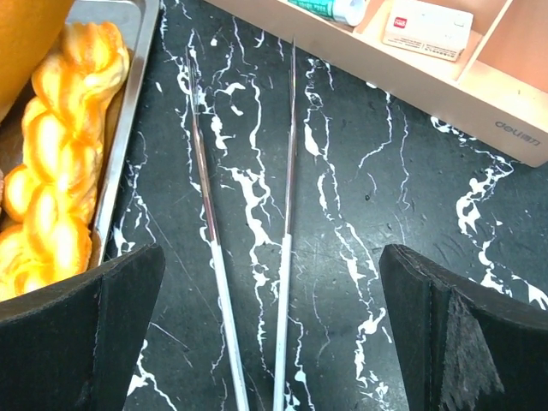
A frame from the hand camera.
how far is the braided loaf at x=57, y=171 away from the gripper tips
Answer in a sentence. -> Distance from the claw tips to the braided loaf at x=57, y=171 is estimated at 19.2 cm.
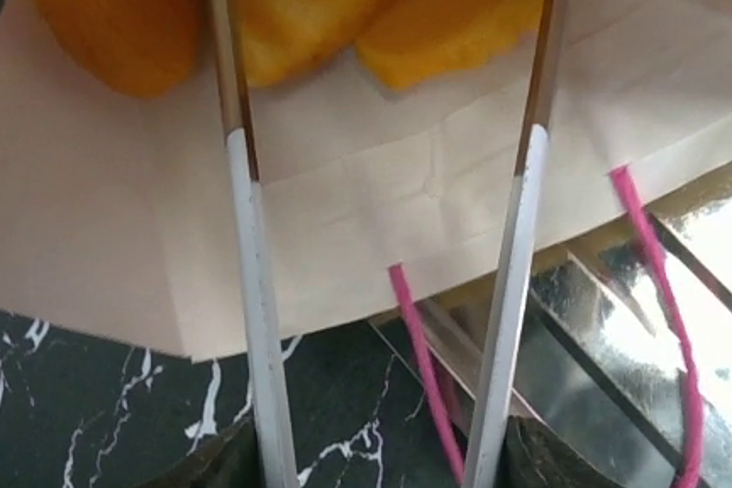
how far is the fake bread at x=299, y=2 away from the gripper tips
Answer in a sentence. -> Distance from the claw tips to the fake bread at x=299, y=2 is estimated at 13.1 cm.
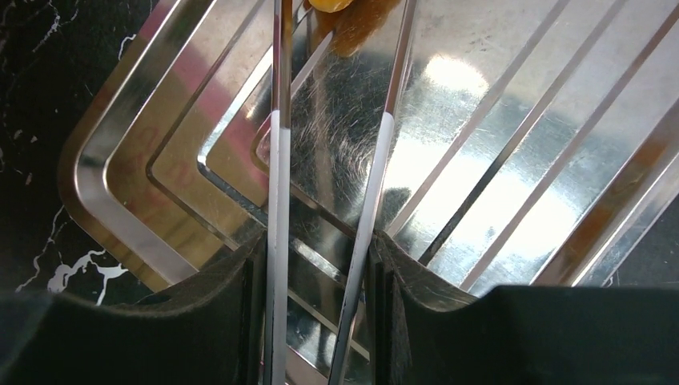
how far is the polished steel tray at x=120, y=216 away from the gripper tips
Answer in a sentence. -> Distance from the claw tips to the polished steel tray at x=120, y=216 is estimated at 12.1 cm.
